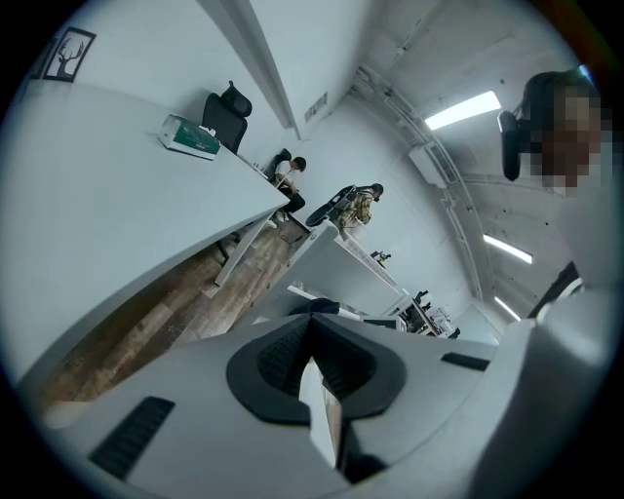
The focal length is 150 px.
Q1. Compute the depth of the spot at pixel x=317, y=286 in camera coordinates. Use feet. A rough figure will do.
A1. Around 1 foot.

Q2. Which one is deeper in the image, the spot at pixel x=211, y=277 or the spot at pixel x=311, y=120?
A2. The spot at pixel x=311, y=120.

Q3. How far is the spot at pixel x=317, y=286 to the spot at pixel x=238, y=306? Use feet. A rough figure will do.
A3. Around 3 feet.

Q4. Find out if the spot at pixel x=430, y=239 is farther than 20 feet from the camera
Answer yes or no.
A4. No.

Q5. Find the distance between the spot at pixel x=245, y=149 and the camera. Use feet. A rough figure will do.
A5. Around 5 feet.

